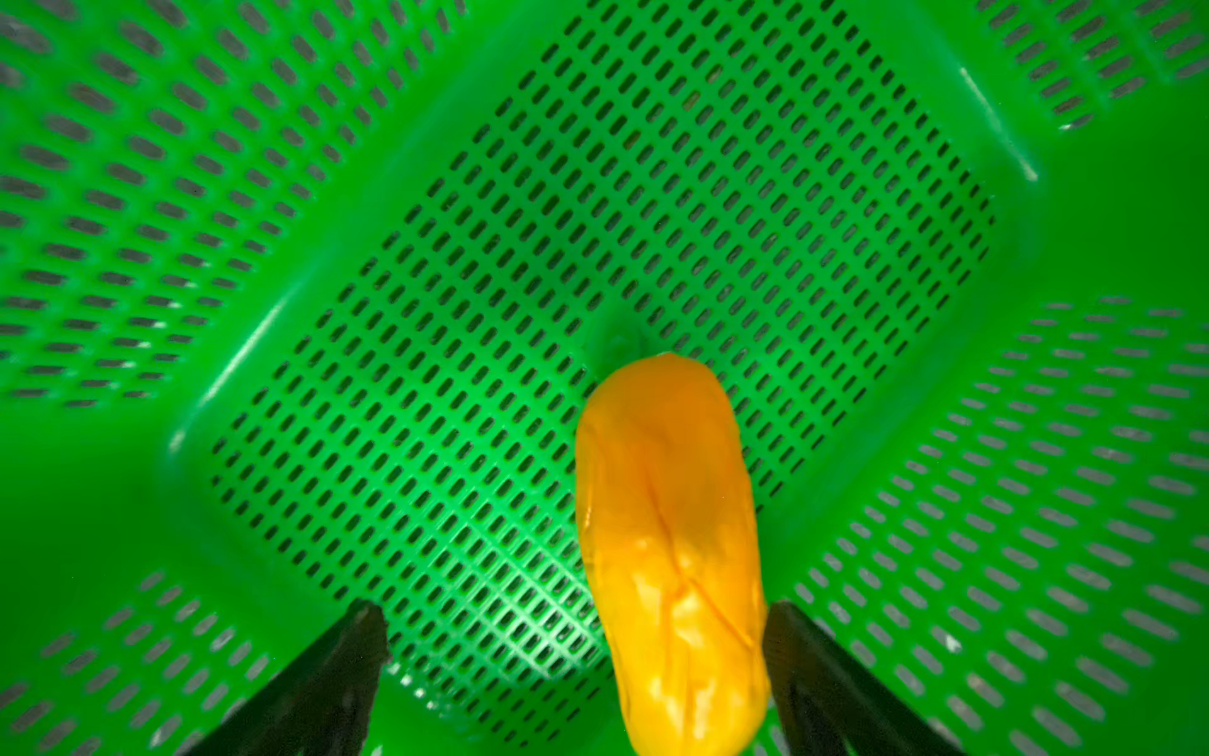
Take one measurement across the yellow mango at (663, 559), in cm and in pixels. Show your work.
Real size ≈ 4.7 cm
Opposite edges: (586, 570), (757, 547)
Size in pixels = √((757 − 586)² + (570 − 547)²) = 173 px
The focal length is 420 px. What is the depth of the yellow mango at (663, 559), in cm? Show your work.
Distance = focal length × real size / size in pixels = 420 × 4.7 / 173 = 11.4 cm
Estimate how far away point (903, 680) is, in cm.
12.6
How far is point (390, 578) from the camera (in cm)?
16.0
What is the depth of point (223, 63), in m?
0.10
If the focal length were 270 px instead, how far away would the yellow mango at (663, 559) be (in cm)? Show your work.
Distance = focal length × real size / size in pixels = 270 × 4.7 / 173 = 7.3 cm
